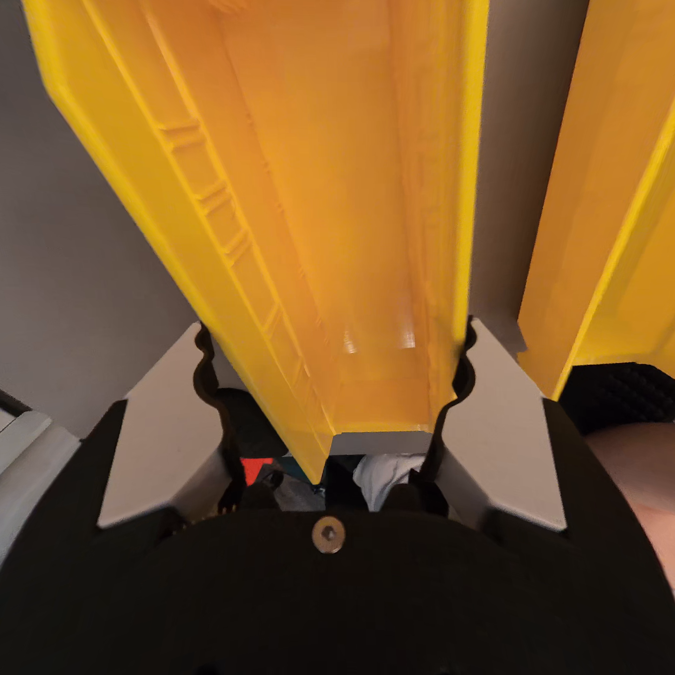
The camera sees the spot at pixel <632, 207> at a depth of 12.2 centimeters.
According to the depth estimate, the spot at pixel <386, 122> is 15.8 centimeters from the camera.
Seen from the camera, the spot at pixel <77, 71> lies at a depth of 8.0 centimeters.
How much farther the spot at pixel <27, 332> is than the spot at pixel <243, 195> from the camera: 22.3 centimeters.
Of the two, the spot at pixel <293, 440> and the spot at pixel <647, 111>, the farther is the spot at pixel <293, 440>.
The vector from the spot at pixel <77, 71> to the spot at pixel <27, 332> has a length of 45.2 centimeters.
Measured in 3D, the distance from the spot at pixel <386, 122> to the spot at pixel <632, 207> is 12.4 centimeters.
